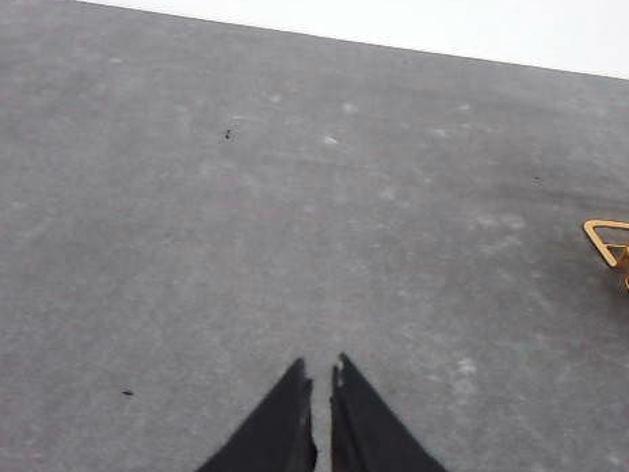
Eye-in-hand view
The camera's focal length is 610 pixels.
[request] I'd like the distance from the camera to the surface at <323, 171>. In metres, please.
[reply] 0.428 metres.
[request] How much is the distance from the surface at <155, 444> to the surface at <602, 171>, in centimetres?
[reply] 40.8 centimetres.
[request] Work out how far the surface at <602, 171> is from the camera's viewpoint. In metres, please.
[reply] 0.490 metres.
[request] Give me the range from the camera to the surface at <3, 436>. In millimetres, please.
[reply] 227 millimetres.
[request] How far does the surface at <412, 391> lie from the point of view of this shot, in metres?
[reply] 0.271 metres.
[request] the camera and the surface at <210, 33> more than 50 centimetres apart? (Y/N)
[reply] Y.
